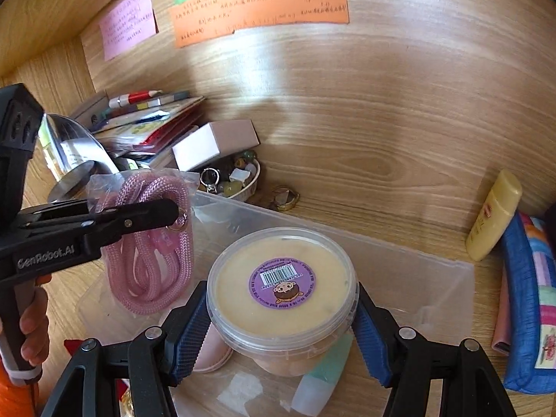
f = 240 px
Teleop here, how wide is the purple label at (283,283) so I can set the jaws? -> 1.1 inches
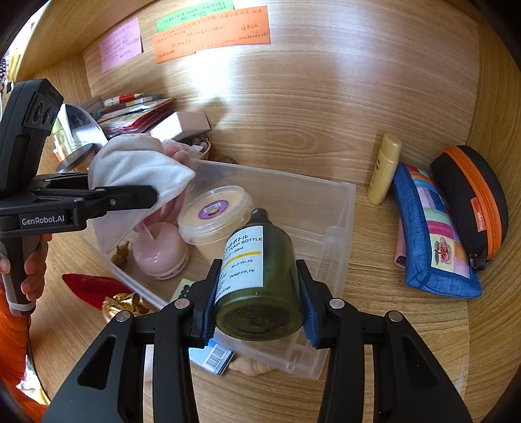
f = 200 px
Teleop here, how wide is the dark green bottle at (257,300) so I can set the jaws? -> 1.5 inches
